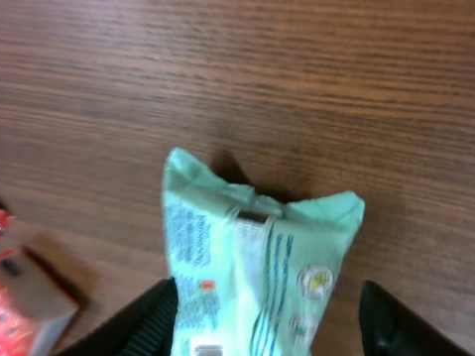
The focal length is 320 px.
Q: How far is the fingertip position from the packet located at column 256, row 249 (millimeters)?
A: 17 mm.
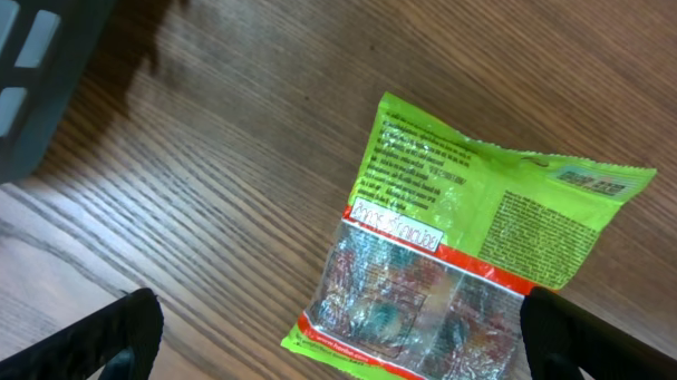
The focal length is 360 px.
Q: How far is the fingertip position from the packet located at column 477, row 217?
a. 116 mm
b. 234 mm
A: a.
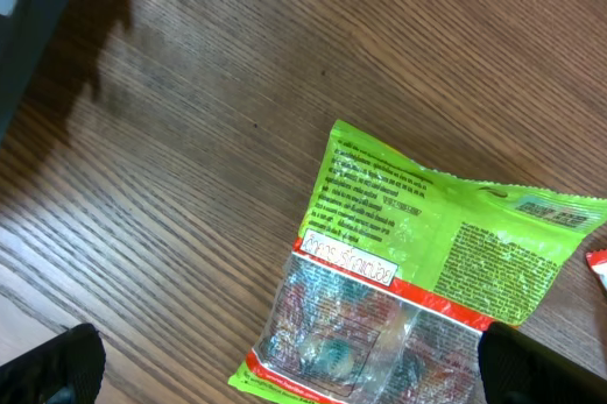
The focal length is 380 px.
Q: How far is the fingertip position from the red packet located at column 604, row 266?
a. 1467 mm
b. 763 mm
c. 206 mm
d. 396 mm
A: c.
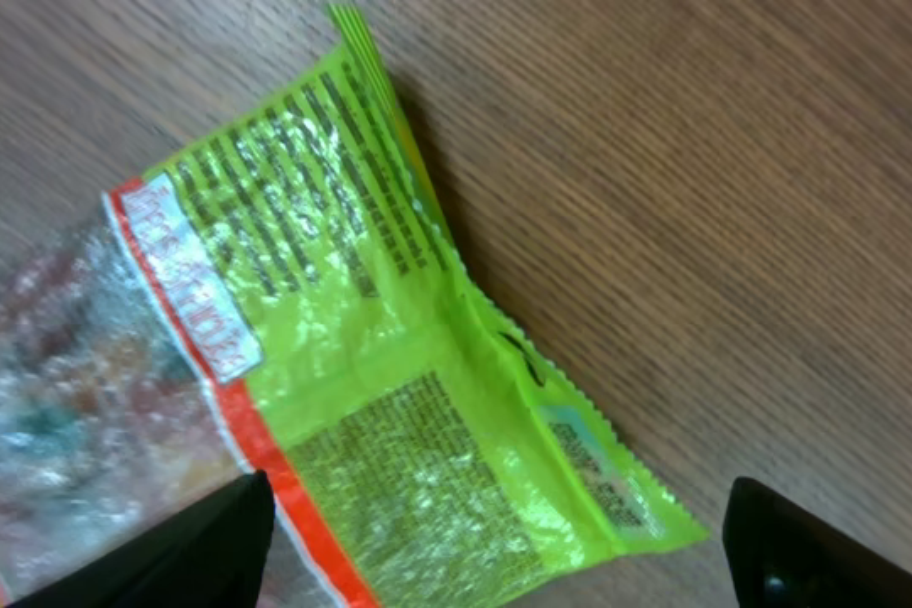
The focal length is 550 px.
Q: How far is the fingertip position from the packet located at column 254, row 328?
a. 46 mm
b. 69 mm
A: b.
